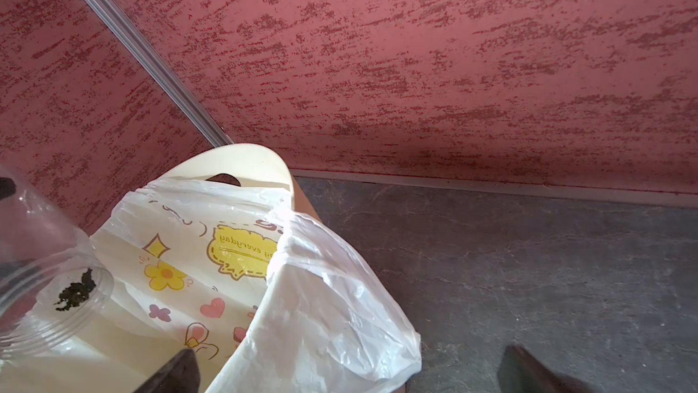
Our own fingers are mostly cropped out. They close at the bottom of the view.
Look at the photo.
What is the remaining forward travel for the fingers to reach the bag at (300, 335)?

Looks like 5.7 centimetres.

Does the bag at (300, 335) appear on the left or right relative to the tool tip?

Left, that's it.

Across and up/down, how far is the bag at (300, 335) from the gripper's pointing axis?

You'd move 2.6 centimetres left and 5.4 centimetres down.

